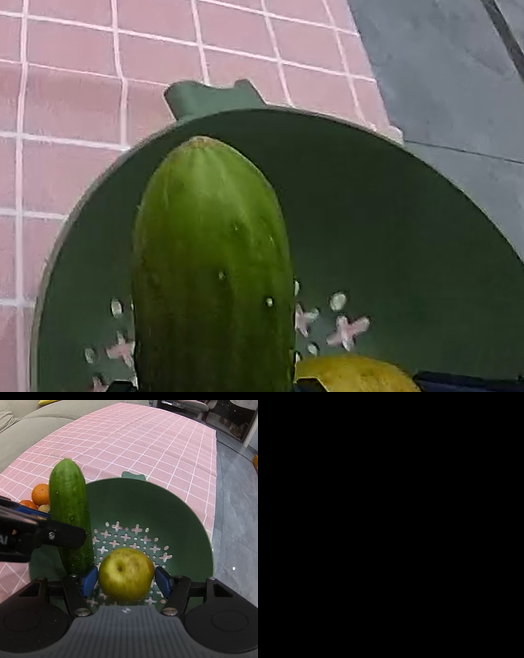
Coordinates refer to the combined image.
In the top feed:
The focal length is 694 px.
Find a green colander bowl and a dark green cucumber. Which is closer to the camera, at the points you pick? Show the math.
Green colander bowl: at (423, 226), depth ≈ 26.1 cm
Dark green cucumber: at (214, 319), depth ≈ 11.9 cm
Comparison: 11.9 < 26.1
Closer: dark green cucumber
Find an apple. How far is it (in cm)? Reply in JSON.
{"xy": [367, 388], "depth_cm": 21.2}
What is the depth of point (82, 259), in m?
0.187
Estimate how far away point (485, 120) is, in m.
1.183
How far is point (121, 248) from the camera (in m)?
0.213
